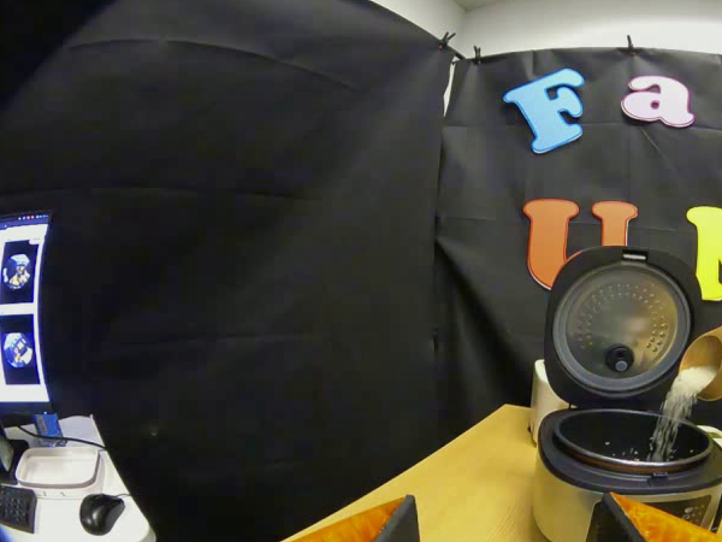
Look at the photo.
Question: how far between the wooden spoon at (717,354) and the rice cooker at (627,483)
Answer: approximately 180 mm

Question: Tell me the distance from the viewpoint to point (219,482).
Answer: approximately 735 mm

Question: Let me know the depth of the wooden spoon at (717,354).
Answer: approximately 243 mm

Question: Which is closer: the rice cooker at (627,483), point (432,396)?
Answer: the rice cooker at (627,483)

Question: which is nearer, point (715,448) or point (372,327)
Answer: point (715,448)

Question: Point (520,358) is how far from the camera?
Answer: approximately 960 mm

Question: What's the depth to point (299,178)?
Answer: approximately 921 mm

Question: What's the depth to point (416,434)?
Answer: approximately 1045 mm

